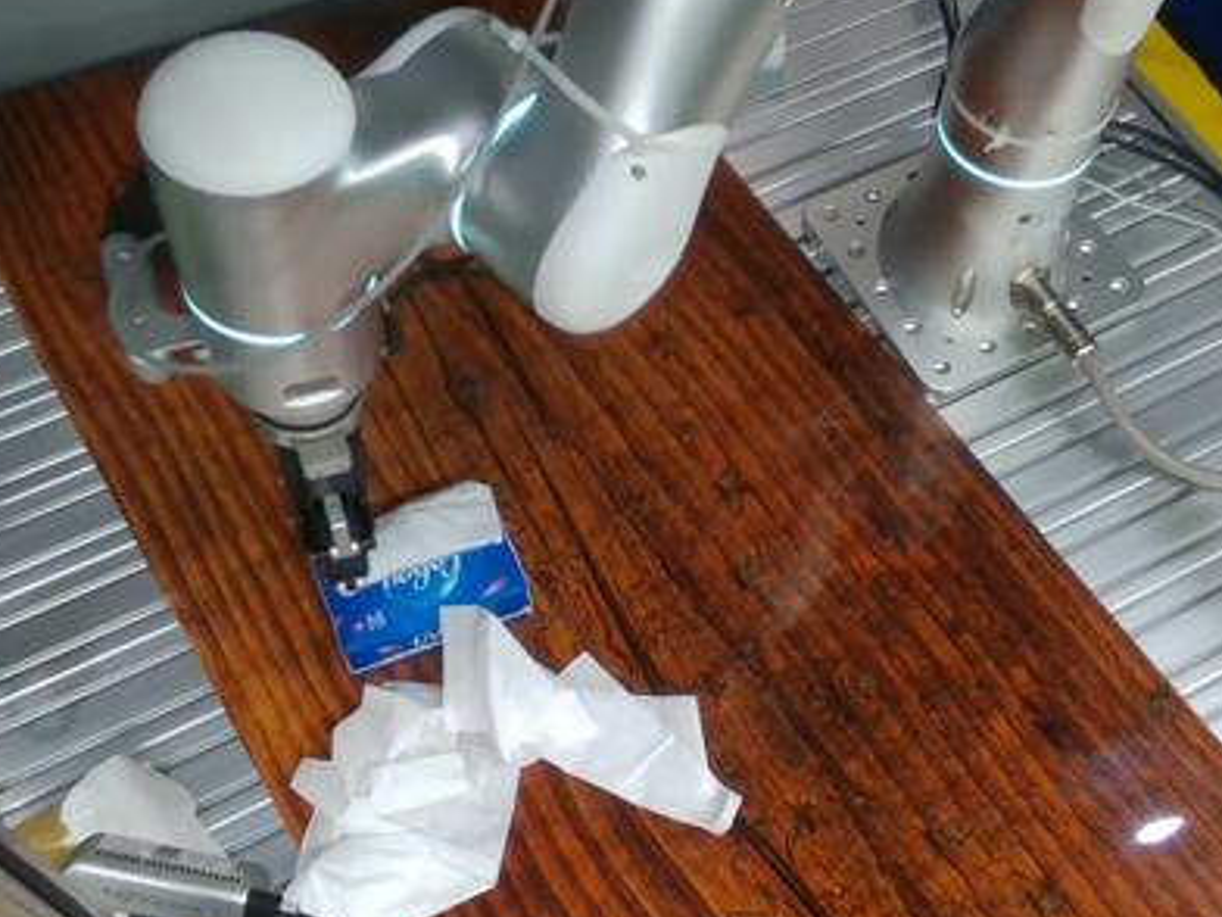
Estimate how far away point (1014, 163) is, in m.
1.060
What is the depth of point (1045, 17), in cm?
95.0
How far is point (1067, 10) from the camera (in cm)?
93.5
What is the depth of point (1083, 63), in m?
0.970
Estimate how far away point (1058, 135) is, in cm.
103.1
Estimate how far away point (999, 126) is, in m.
1.037
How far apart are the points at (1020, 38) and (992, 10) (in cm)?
3.6
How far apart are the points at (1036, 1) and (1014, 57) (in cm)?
4.7
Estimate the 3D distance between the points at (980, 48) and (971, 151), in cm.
8.4
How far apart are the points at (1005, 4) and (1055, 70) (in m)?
0.056
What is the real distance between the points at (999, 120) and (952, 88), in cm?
5.3
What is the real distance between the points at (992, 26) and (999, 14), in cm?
1.0
